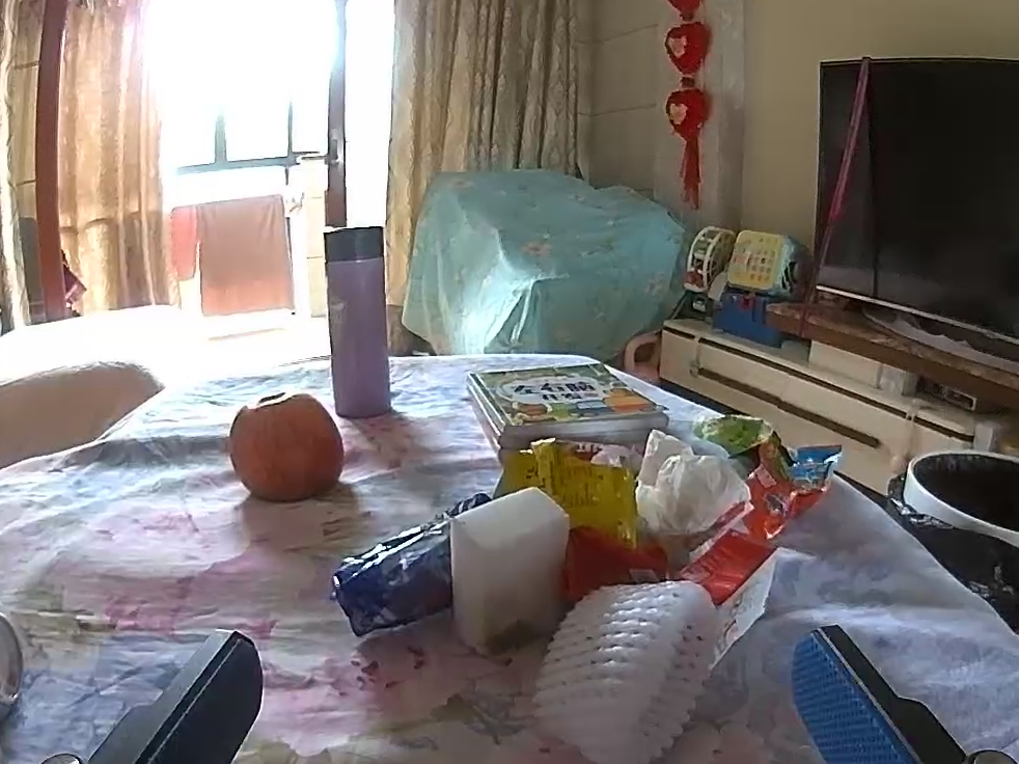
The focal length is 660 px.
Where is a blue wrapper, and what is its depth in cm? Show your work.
Position in the image: (391, 591)
Opposite edges: (404, 531), (444, 613)
Apparent size = √((444 - 404)² + (613 - 531)²) = 91 px
True size ≈ 5.6 cm
Depth = focal length · true size / apparent size = 660 · 5.6 / 91 = 40.6 cm
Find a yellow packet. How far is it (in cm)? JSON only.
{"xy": [573, 482], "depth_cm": 38.6}
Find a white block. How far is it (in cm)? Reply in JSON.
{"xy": [511, 570], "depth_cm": 35.6}
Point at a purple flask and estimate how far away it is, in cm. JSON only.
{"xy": [357, 324], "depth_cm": 71.1}
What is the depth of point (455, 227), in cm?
239.6
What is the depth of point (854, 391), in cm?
157.8
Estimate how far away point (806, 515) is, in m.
0.522
